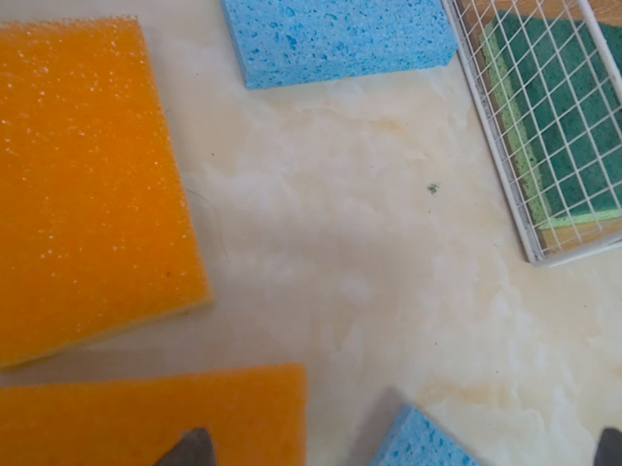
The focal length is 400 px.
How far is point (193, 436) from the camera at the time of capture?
0.098 metres

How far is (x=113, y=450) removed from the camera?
14.3 centimetres

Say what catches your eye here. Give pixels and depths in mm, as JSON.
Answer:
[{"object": "orange sponge", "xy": [25, 454], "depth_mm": 140}]

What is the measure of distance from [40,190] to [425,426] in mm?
162

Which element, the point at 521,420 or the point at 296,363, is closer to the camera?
the point at 296,363

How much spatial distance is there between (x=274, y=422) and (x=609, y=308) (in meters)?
0.190

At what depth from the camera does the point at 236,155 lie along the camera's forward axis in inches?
7.72

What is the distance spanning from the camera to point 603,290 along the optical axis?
20.4 cm

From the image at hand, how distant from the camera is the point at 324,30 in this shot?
204 mm

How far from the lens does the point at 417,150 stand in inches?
8.33

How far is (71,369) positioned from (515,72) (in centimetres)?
23.1

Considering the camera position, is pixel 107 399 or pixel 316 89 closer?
pixel 107 399

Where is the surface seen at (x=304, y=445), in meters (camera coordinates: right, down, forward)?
(-0.001, 0.070, 0.149)

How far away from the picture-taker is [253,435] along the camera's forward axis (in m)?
0.148

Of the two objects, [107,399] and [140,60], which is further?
[140,60]

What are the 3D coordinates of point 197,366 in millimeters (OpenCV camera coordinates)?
(-41, 47, 170)

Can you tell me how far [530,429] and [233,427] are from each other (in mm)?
136

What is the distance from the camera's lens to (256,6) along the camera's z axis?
0.202m
